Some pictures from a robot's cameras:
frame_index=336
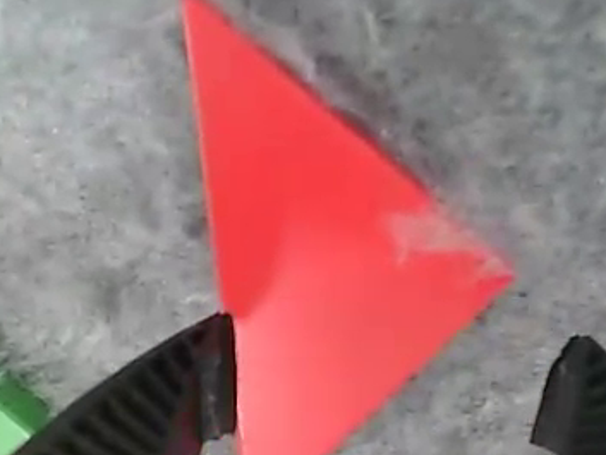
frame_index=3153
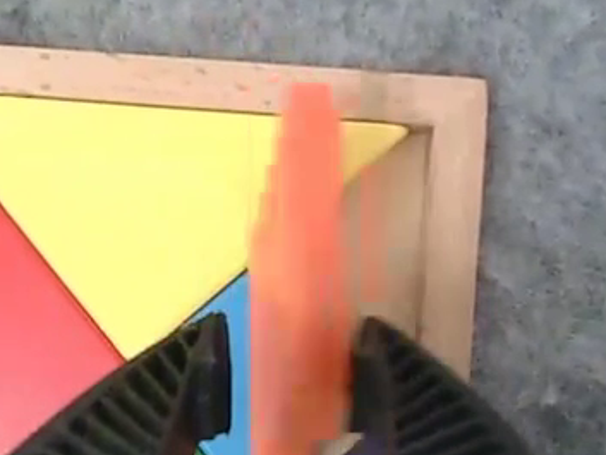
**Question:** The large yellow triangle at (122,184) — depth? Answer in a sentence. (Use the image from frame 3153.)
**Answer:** The large yellow triangle at (122,184) is at a depth of 14.8 cm.

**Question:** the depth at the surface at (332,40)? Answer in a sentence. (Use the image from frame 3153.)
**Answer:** The estimated depth of the surface at (332,40) from the camera is 15.9 cm.

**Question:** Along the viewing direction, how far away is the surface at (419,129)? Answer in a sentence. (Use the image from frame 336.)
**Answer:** The surface at (419,129) is at a depth of 12.8 cm.

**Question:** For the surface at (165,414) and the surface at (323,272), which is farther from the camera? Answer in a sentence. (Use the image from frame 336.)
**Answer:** Of the surface at (165,414) and the surface at (323,272), the one farther from the camera is the surface at (323,272).

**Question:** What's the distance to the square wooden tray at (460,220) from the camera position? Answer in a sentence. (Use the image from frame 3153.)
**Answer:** The image puts the square wooden tray at (460,220) at a depth of 14.5 cm.

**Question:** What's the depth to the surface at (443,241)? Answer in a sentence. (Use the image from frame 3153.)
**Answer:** Looking through the camera, the surface at (443,241) is about 14.5 cm away.

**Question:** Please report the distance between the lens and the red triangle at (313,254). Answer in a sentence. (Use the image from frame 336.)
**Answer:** The red triangle at (313,254) appears at a camera distance of 13.3 cm.

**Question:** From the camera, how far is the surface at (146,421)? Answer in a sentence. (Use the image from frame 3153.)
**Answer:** Along the camera's viewing axis, the surface at (146,421) is 10.2 cm out.

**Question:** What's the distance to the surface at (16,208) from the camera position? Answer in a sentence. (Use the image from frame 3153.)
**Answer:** In camera coordinates, the surface at (16,208) has a depth of 14.8 cm.

